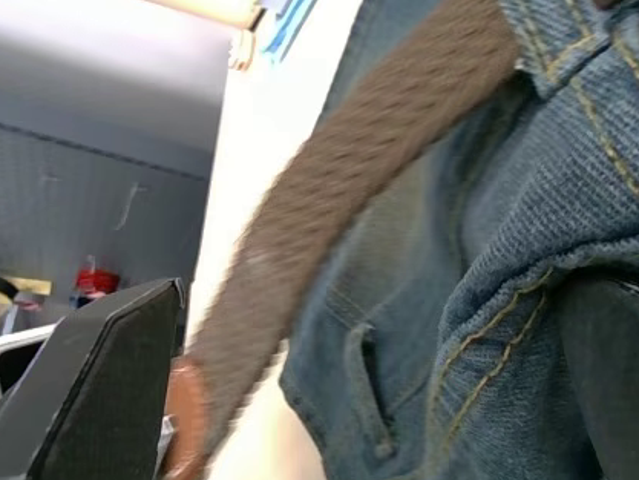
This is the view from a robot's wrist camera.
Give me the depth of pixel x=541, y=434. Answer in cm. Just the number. 10.6
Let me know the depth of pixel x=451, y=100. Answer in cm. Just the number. 11.2
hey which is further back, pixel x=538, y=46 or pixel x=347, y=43 pixel x=347, y=43
